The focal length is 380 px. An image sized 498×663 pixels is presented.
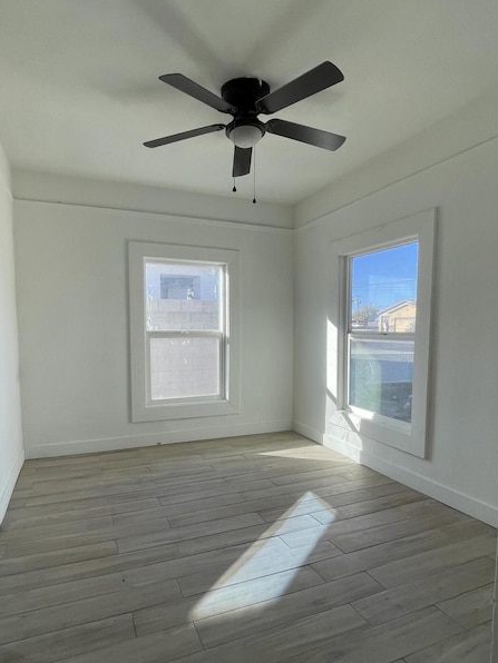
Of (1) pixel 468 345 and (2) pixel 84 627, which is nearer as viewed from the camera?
(2) pixel 84 627

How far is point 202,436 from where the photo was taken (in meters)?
3.98

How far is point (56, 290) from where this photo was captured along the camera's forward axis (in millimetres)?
3378

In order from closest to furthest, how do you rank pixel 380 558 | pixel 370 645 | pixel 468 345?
pixel 370 645 → pixel 380 558 → pixel 468 345

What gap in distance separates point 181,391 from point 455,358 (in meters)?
2.56

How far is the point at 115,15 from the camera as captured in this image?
5.66ft

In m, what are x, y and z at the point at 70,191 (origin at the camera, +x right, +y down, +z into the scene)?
(-1.64, -1.27, 3.43)

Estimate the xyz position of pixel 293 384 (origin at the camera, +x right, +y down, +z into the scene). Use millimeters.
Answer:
(507, 636, 4410)

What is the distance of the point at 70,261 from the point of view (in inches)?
135

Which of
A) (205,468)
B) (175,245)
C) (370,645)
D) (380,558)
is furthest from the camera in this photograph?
(175,245)

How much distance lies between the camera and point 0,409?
2371 mm

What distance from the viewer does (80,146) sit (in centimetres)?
288

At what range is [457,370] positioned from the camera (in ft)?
8.50

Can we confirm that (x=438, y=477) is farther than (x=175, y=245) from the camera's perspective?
No

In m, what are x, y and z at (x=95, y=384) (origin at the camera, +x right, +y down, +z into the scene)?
(-1.50, 0.52, 3.53)

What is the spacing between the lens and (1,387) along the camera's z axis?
2457 mm

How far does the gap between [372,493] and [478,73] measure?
269 centimetres

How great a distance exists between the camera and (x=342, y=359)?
3685 mm

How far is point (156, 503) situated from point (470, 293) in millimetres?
2513

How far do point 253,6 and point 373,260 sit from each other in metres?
2.15

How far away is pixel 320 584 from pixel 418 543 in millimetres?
722

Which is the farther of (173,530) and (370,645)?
(173,530)

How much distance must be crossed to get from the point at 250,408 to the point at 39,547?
2564mm
